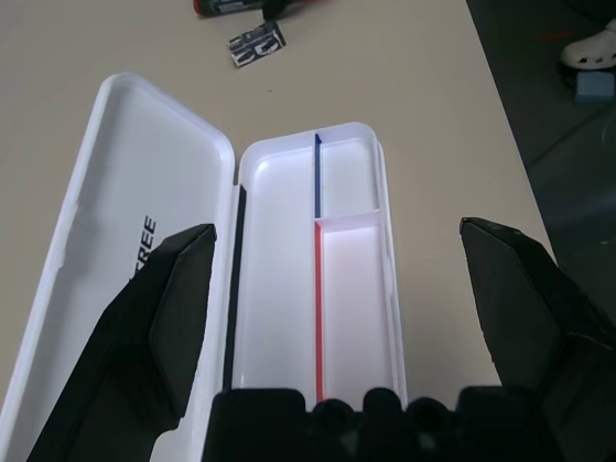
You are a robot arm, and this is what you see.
dist point [568, 165] to point [166, 44], in inches? Return JSON. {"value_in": 14.5}
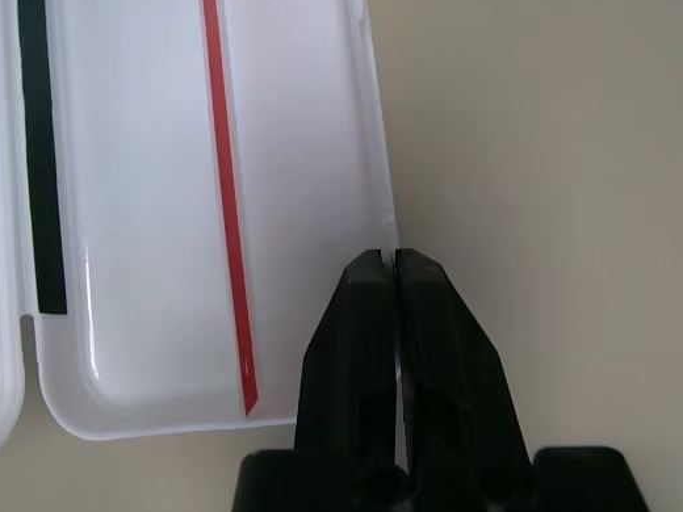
dist point [419, 104] to point [220, 254], in inches? Return JSON. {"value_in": 2.5}
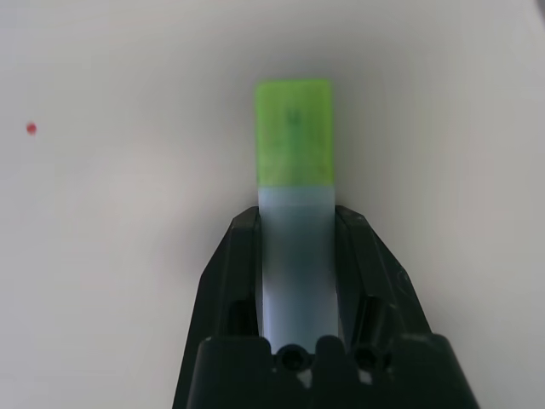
dist point [433, 227] to point [381, 273], in inches? Return JSON. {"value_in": 1.6}
